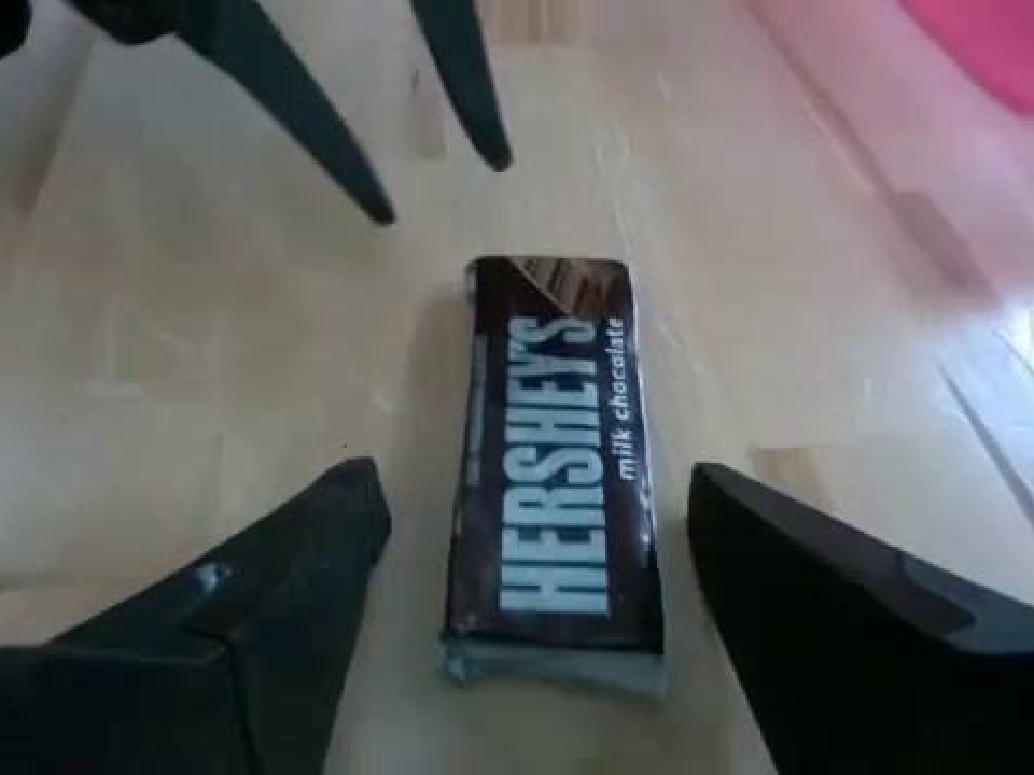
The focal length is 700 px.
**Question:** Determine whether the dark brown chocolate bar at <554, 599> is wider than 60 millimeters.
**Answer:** Nope

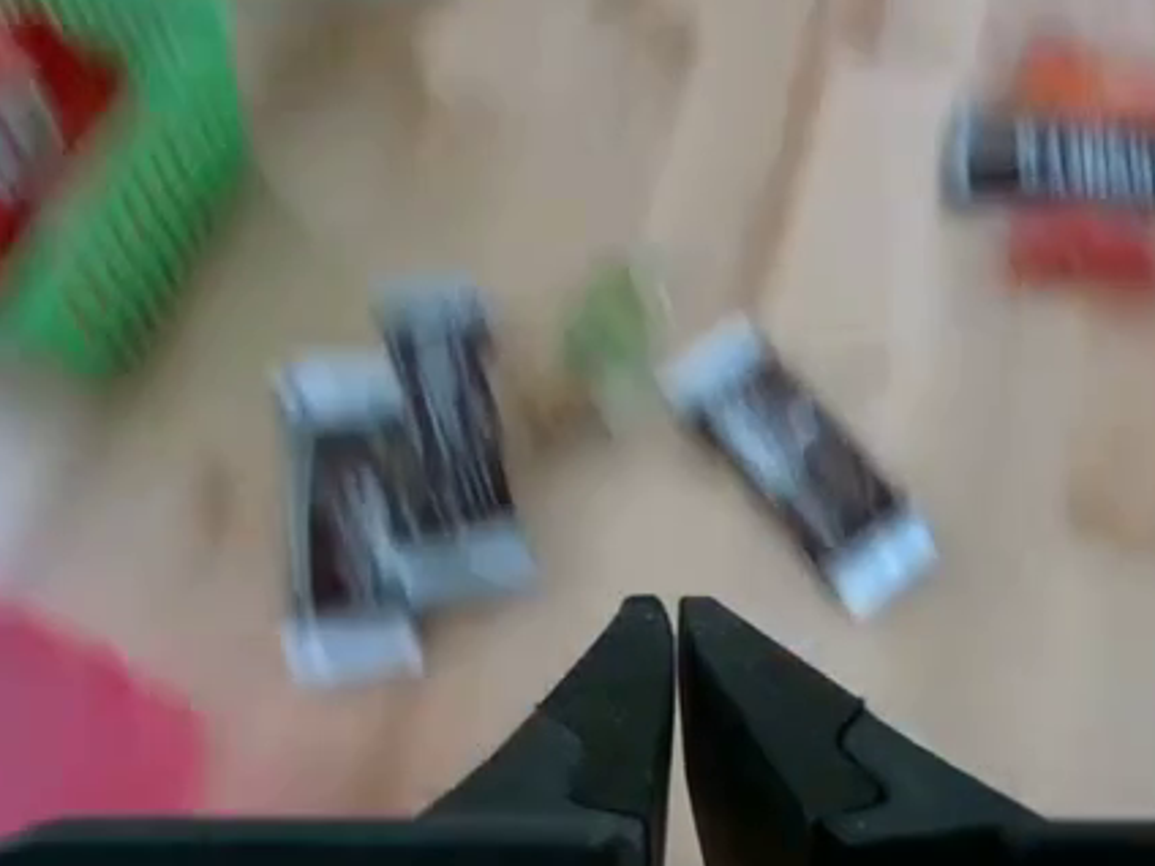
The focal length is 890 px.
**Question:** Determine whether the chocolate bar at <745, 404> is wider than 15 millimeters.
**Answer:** Yep

